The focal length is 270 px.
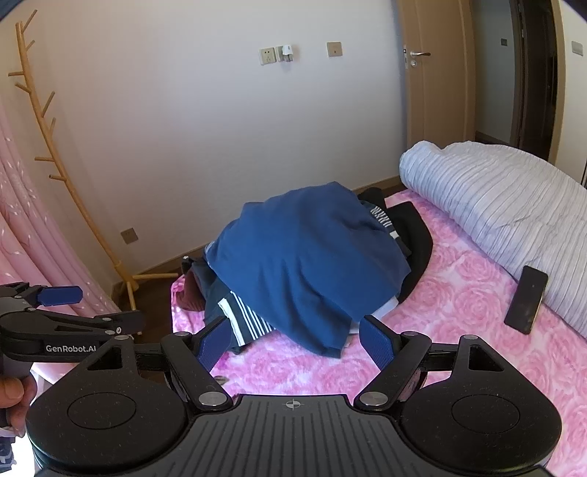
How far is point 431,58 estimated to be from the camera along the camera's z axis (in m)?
1.196

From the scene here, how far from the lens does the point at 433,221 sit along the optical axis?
0.733 meters

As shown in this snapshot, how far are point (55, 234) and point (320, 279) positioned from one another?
94.6cm

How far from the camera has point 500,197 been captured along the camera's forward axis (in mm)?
572

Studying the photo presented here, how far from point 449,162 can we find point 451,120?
1206mm

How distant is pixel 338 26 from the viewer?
1.075 meters

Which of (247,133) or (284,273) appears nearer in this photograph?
(284,273)

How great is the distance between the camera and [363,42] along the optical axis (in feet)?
3.804

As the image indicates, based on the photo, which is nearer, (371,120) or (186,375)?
(186,375)

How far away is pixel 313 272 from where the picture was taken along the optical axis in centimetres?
50.9

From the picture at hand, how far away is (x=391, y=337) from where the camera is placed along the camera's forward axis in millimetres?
96

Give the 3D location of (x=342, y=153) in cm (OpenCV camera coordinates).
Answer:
(32.7, -64.2, 157.3)

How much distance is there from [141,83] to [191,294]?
1074 millimetres

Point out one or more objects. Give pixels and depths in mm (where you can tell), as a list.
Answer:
- phone (527, 299)
- rolled quilt (506, 206): 552 mm
- blue sweatshirt (308, 264): 510 mm

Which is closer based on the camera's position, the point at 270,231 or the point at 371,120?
the point at 270,231

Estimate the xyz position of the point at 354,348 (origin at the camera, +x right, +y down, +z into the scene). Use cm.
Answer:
(13.2, 17.8, 52.6)

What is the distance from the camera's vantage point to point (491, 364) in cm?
6.6

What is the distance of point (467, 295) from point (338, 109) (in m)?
1.267
